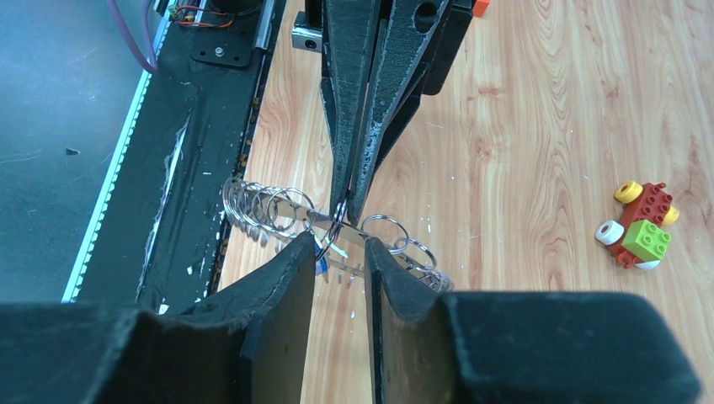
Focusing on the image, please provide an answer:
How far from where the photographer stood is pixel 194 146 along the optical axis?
0.400 metres

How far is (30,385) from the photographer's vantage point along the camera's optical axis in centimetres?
3.0

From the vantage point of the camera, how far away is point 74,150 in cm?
38.1

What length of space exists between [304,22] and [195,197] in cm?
26.5

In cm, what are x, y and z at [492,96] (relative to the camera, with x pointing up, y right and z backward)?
(13.5, 18.3, -47.1)

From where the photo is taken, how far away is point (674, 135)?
0.484 m

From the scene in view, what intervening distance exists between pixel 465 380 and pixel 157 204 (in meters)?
0.405

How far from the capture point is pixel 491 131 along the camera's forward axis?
0.452m

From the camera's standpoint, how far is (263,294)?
0.284 ft

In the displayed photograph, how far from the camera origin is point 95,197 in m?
0.369

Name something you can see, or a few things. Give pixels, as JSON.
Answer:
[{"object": "blue-headed key", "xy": [322, 261]}]

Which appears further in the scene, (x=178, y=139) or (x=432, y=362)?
(x=178, y=139)

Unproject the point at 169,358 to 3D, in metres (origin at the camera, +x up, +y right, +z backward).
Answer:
(-0.019, -0.022, -0.042)

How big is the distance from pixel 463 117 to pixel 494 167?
7.4 centimetres

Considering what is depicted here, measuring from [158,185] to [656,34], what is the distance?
723 mm

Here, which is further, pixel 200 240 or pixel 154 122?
pixel 154 122

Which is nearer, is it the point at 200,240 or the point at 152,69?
the point at 200,240

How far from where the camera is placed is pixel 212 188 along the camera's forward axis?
0.390 metres
